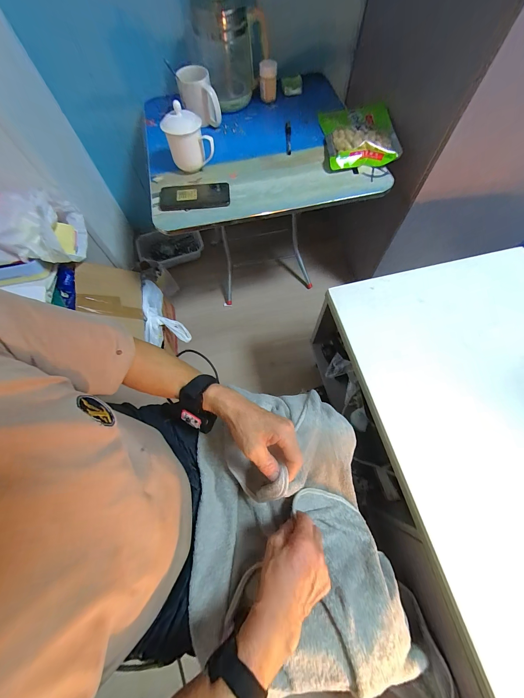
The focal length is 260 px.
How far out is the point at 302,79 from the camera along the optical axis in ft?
2.497

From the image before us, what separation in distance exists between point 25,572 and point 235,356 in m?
0.844

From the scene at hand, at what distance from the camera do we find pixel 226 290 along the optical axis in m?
1.083

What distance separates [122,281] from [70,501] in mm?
725

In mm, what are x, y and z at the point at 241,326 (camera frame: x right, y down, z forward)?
(-84, -91, 1040)

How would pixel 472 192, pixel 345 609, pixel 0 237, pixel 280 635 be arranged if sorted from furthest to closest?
pixel 472 192 → pixel 0 237 → pixel 345 609 → pixel 280 635

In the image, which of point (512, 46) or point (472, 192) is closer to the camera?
point (512, 46)

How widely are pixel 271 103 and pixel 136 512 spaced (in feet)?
3.286

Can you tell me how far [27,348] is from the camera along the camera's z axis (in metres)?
0.234

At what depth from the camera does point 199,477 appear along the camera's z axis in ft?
1.401

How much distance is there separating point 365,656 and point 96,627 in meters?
0.329

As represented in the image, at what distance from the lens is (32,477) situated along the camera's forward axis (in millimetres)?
184

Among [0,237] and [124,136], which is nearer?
[0,237]

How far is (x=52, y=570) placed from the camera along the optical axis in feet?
0.583

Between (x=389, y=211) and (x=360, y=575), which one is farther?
(x=389, y=211)

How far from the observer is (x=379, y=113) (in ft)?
2.311

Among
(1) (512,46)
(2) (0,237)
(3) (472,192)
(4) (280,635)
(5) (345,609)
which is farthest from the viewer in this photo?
(3) (472,192)

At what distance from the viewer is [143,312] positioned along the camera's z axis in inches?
31.99

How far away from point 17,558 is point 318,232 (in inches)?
44.83

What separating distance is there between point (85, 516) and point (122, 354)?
0.665 feet

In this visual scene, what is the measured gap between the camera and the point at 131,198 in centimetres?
103.3

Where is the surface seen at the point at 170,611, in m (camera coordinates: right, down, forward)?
(-0.132, 0.381, 0.372)

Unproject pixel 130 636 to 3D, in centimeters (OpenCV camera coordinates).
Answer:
(-14.8, 32.5, 29.0)
